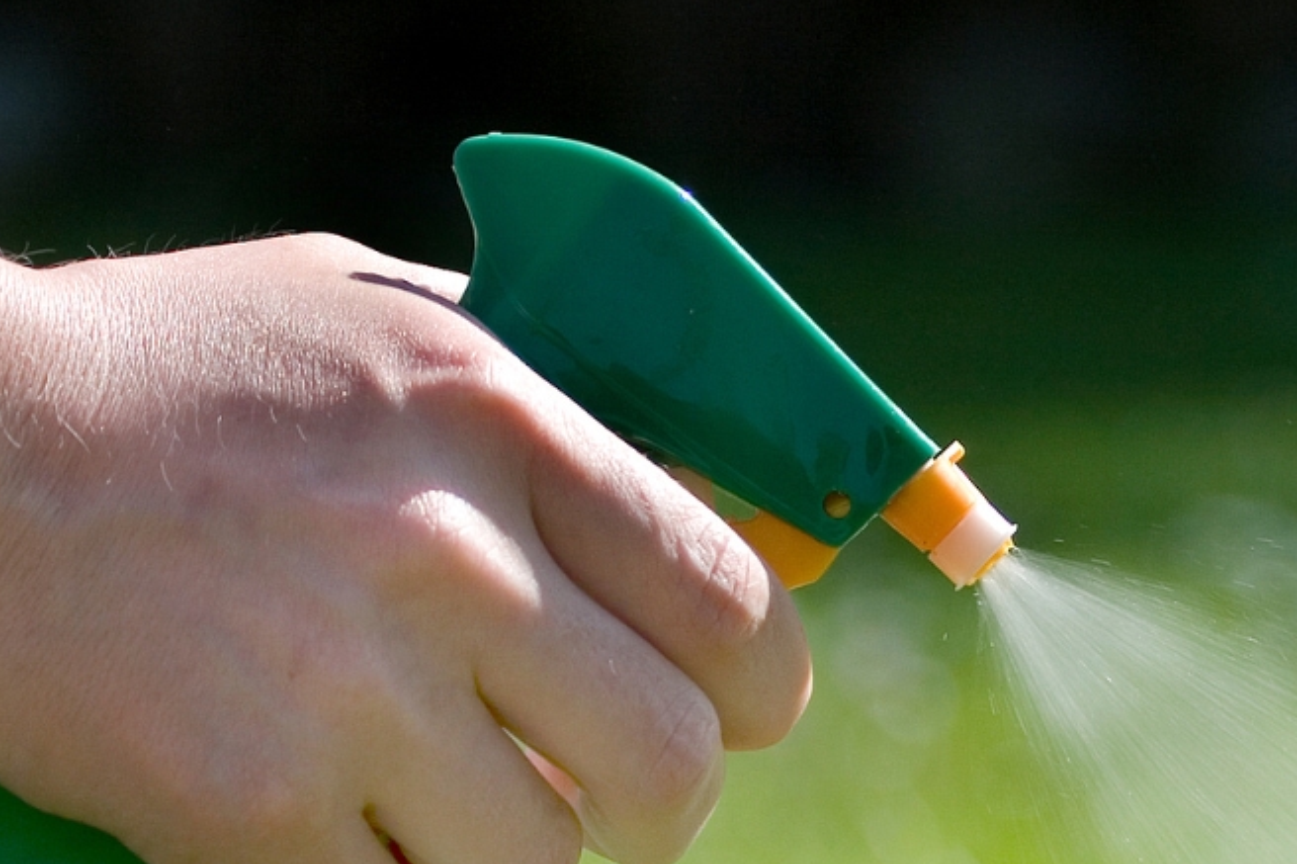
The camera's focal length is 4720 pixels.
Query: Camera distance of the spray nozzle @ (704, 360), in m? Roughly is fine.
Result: 0.72 m
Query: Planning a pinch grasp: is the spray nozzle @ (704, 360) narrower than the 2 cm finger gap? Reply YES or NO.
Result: NO
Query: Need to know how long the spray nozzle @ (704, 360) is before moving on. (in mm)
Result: 103 mm
